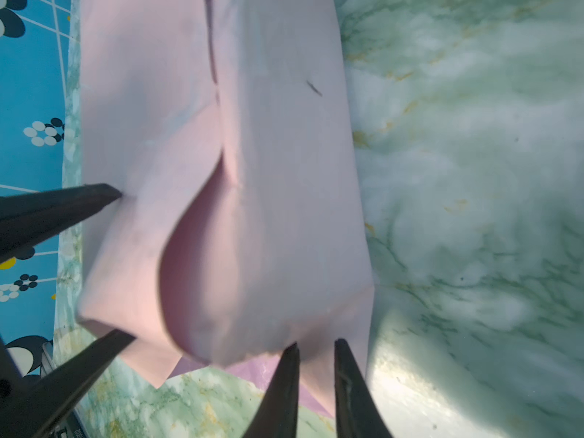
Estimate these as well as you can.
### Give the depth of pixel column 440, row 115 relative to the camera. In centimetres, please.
9.6

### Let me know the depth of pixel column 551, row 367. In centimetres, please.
7.5

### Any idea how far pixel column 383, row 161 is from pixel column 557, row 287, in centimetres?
7.6

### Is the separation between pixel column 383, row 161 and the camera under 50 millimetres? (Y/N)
N.

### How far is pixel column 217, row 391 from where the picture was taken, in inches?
7.6

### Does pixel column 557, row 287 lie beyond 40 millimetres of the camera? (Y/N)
Y.

